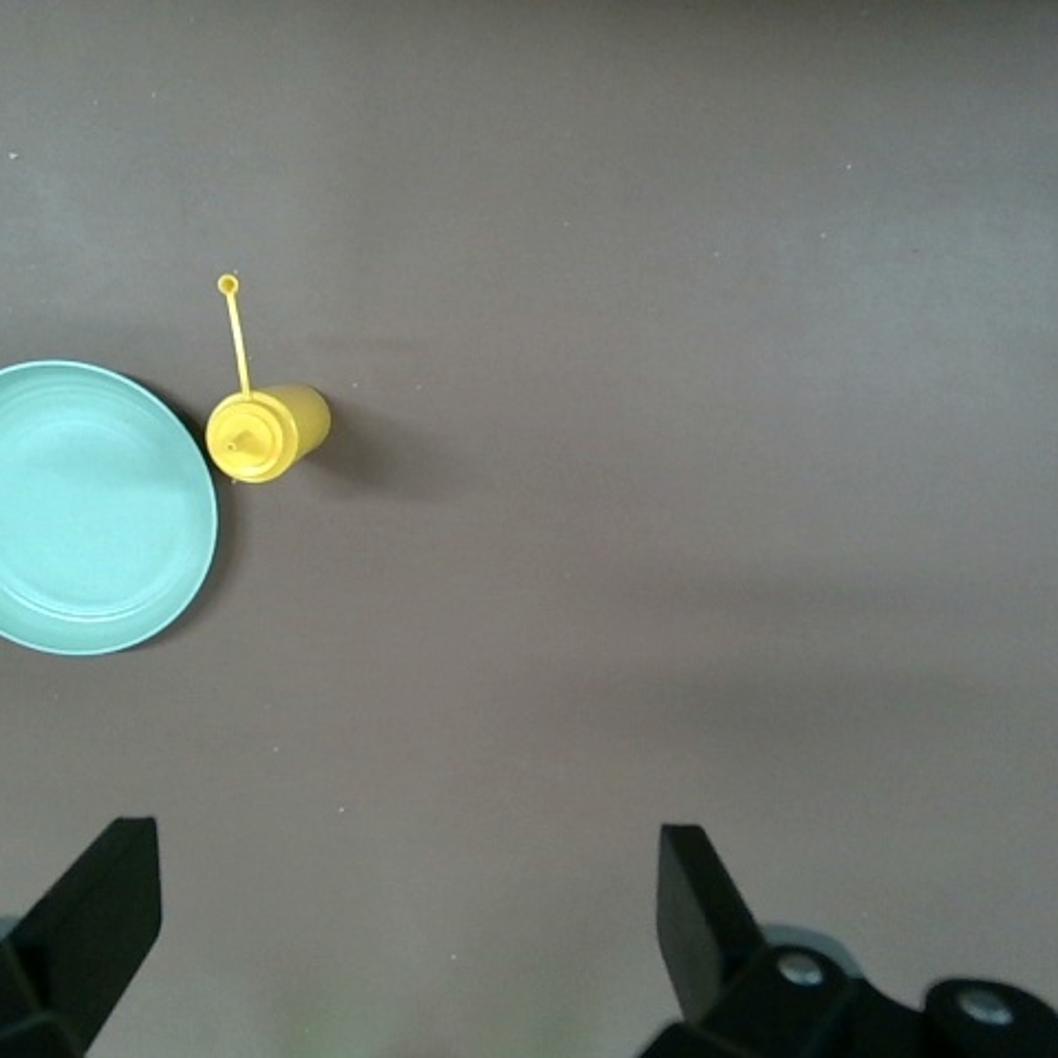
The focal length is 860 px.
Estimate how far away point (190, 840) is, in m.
0.639
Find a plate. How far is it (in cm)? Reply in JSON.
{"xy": [62, 486], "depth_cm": 57.8}
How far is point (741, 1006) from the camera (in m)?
0.098
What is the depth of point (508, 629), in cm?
61.2
